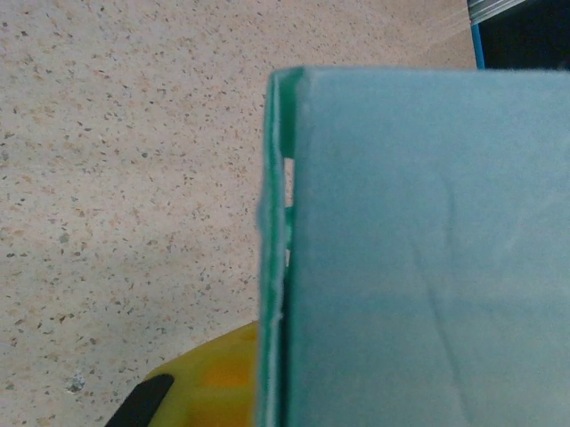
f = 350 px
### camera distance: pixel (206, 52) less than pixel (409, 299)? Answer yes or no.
no

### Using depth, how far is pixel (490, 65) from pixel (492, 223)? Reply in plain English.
Around 75.9 cm, point to point.

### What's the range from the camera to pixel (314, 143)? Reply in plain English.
5.6 cm or so.

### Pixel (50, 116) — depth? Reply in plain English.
I'd estimate 17.4 cm.

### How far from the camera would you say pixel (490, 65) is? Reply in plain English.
I'd say 65.8 cm.

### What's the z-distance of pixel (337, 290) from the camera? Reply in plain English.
About 5.3 cm from the camera.

